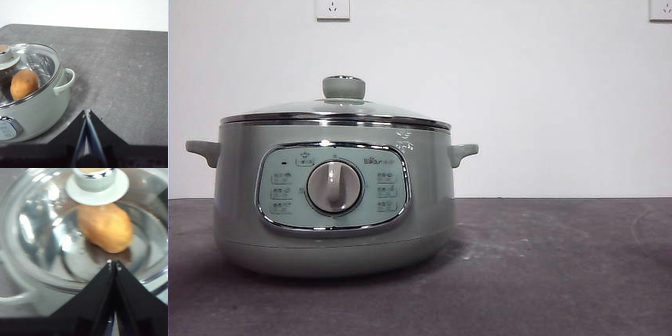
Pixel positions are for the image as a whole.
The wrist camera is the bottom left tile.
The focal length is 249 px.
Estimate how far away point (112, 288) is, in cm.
11.0
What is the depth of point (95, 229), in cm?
33.5
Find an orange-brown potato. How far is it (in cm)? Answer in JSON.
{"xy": [105, 227], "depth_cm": 33.1}
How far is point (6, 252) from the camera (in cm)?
26.9
